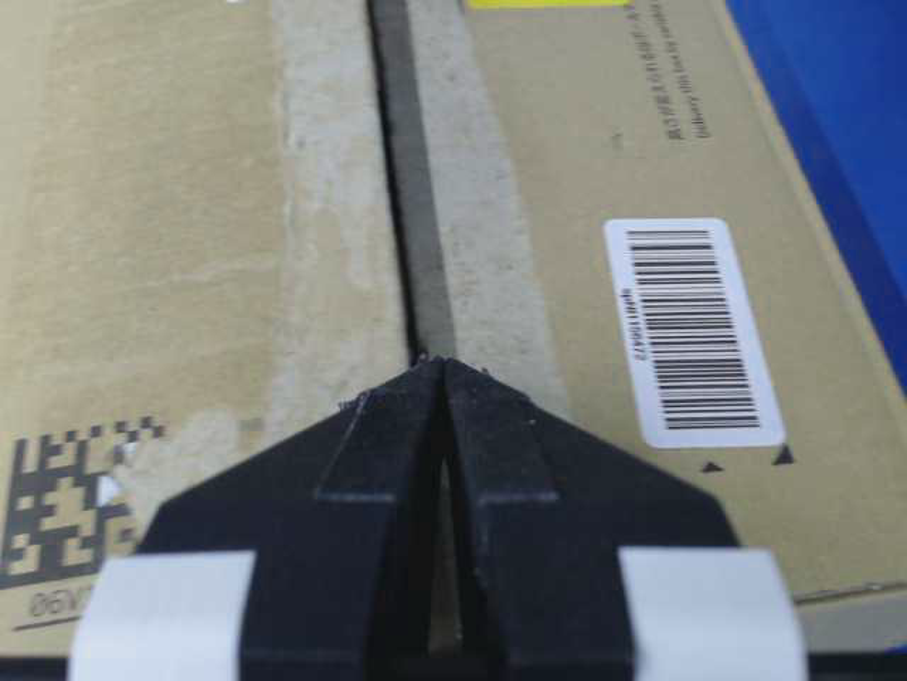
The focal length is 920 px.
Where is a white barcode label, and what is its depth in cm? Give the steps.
Pixel: (690, 331)
Edge pixels: (625, 347), (754, 322)
Apparent span = √((754 - 625)² + (347 - 322)²) = 131 px
True span ≈ 2.5 cm
Depth = focal length · true span / apparent span = 920 · 2.5 / 131 = 17.6 cm
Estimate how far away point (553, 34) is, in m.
0.209
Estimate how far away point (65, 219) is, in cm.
17.3
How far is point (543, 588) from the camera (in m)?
0.072
